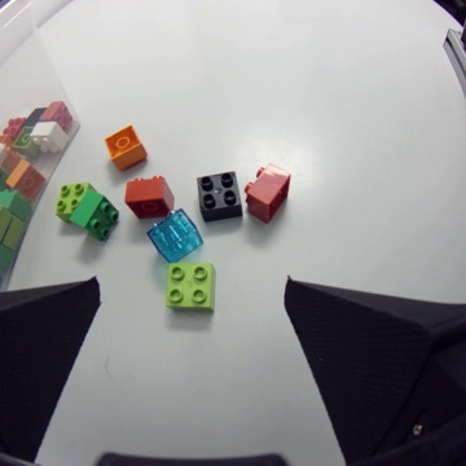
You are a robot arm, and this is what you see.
- If I poke the right side of the lime-green brick located at (71, 192), as seen in the image, does it move closer to the green brick located at (190, 289)?
- No
- If a printed copy of the photo were rotated by 180 degrees once, where would the lime-green brick located at (71, 192) be, left or right?
- Right
